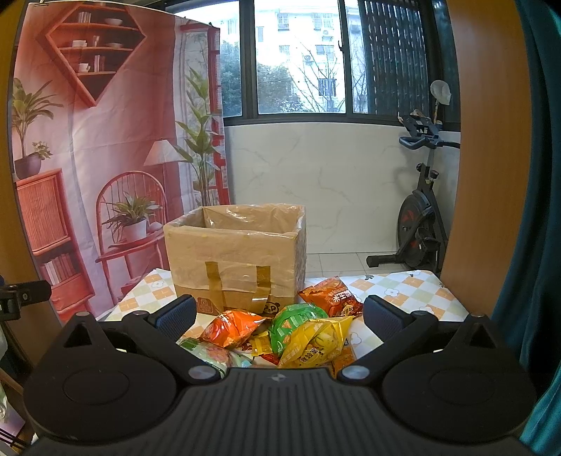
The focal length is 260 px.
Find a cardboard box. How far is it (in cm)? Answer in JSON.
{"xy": [235, 255], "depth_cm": 50.4}
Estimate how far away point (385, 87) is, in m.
1.65
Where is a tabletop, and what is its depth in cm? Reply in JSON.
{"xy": [403, 288], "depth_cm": 65.0}
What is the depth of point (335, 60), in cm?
159.9
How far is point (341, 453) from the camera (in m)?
0.03
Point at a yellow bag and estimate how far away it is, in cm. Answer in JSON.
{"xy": [316, 342], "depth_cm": 36.2}
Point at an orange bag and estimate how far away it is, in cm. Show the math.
Pixel: (233, 328)
Opposite edges: (218, 315), (246, 340)
Size in pixels = sqrt((246 - 218)**2 + (340 - 315)**2) = 38 px
Physical size ~ 6.8 cm
Depth = focal length * physical size / size in pixels = 260 * 6.8 / 38 = 46.5 cm
